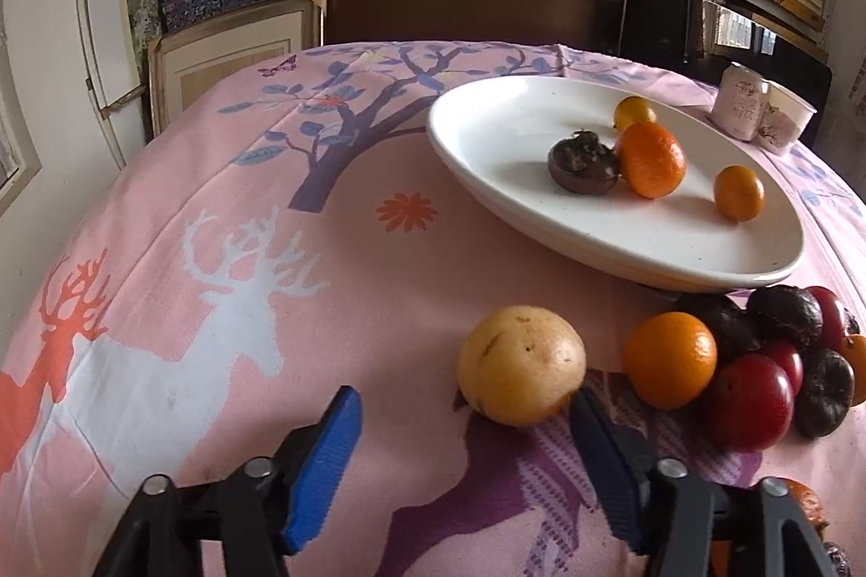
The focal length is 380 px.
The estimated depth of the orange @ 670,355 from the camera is 12 centimeters.
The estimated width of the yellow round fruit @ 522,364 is 4 centimeters.
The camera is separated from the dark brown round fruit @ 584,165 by 19 centimeters.
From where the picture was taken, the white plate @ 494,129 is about 25 centimeters away.
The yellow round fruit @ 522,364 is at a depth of 11 centimeters.
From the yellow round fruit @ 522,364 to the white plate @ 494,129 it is 20 centimeters.
